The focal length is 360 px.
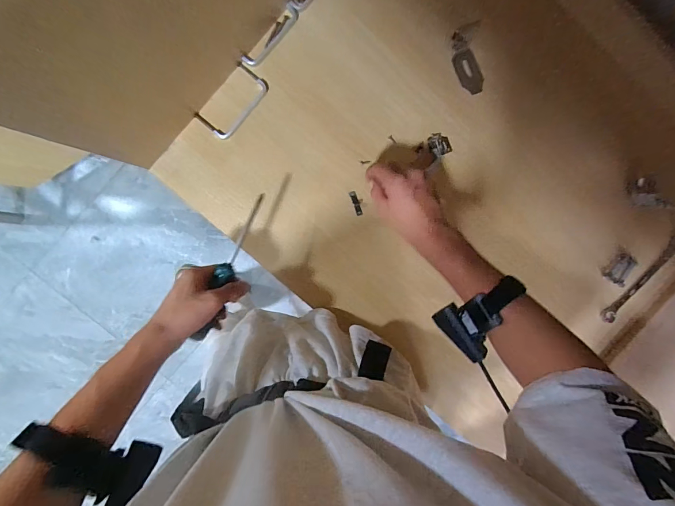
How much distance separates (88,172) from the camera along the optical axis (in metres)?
1.17

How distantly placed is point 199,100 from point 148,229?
836 mm

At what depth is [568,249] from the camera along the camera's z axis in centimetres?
57.3

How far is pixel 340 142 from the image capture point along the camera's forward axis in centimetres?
52.9

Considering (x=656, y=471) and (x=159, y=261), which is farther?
(x=159, y=261)

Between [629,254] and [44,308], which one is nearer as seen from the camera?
[629,254]

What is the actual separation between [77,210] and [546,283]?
1364 millimetres

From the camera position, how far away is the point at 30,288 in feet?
4.02

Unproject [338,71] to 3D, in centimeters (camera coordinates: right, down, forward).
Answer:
(0.2, -26.0, 51.7)

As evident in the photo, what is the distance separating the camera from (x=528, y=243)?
0.56 metres

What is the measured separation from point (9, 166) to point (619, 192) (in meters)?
1.51

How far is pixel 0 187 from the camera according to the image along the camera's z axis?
115.7cm

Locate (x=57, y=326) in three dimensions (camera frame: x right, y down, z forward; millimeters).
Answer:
(-956, 252, 1236)

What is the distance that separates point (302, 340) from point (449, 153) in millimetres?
344

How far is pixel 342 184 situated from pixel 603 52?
0.43m

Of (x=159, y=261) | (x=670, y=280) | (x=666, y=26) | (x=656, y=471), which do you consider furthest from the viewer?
(x=159, y=261)

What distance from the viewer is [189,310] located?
39.7 cm

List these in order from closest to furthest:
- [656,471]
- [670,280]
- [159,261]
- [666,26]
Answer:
[656,471]
[666,26]
[670,280]
[159,261]

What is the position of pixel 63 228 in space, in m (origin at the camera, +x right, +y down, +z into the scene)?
(-0.917, -0.082, 1.211)

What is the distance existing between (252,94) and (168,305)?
12.39 inches

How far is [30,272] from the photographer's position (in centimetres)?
121.5

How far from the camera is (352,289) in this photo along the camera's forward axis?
1.829 feet

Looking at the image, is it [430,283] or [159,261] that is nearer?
[430,283]
